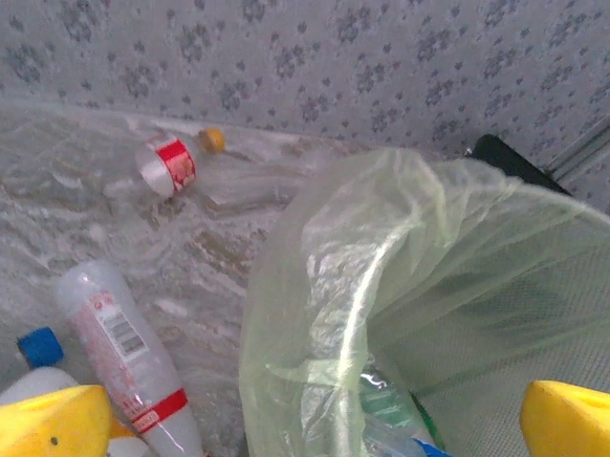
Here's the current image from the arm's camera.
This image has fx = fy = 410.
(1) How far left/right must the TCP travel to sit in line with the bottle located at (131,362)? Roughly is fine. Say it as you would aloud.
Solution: left one hundred forty-three millimetres
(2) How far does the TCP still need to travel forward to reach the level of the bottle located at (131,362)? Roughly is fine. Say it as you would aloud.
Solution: one hundred eighty-three millimetres
